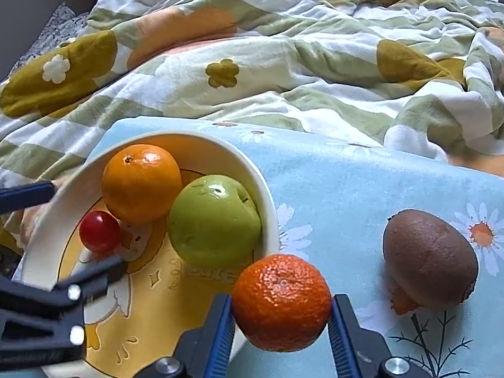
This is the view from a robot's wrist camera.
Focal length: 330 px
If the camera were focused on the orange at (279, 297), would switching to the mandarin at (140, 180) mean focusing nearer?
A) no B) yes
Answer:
A
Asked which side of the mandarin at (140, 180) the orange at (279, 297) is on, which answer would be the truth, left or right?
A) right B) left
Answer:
A
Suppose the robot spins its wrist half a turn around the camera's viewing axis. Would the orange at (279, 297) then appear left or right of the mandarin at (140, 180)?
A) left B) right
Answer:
A
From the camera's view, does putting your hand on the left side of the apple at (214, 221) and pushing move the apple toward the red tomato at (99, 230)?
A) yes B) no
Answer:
B
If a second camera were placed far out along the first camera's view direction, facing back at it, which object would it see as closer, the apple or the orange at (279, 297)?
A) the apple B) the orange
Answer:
A
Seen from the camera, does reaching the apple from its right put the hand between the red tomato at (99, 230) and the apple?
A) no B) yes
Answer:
A
